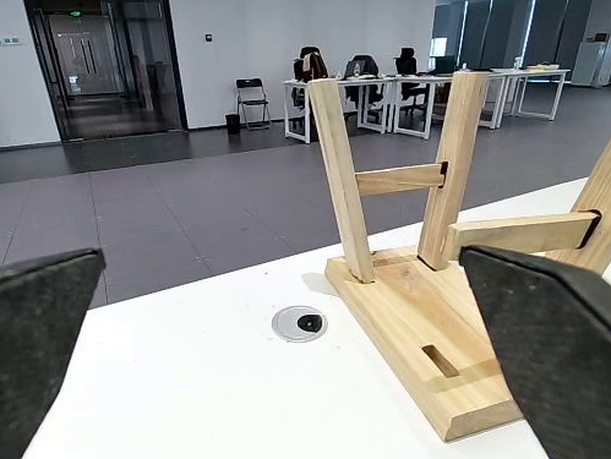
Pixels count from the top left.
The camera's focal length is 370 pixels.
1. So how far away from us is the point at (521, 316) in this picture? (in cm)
About 7.3 cm from the camera.
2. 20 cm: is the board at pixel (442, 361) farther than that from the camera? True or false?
True.
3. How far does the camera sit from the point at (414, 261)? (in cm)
The point at (414, 261) sits about 46.2 cm away.
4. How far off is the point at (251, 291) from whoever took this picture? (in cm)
Around 45.3 cm.
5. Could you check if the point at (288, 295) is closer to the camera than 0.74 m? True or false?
True.
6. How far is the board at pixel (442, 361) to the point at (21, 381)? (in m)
It's about 0.304 m.
